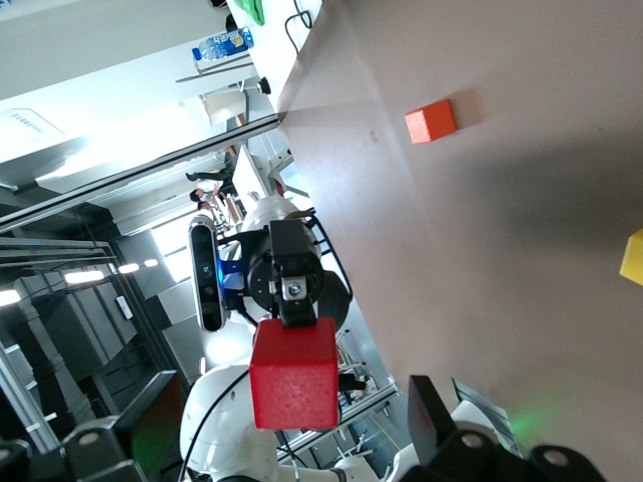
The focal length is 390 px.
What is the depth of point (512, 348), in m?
0.686
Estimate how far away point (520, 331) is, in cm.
64.5
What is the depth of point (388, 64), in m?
0.670
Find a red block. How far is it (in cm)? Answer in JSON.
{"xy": [429, 123], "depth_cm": 57.0}
